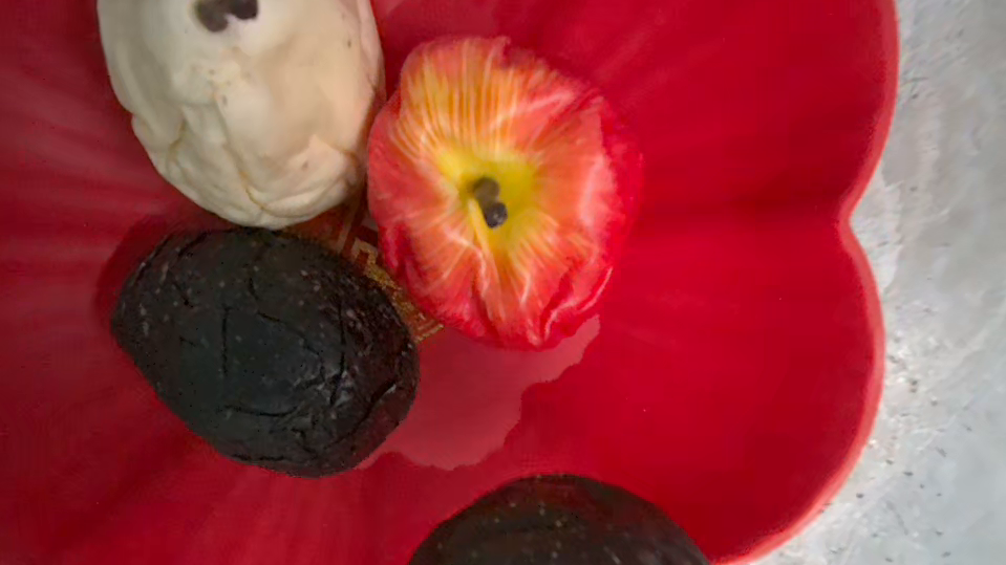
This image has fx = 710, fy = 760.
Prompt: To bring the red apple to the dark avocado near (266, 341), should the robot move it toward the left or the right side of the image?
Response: left

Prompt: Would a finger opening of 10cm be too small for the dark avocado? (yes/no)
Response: no

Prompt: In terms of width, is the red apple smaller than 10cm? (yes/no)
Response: yes

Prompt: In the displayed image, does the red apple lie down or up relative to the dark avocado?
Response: up

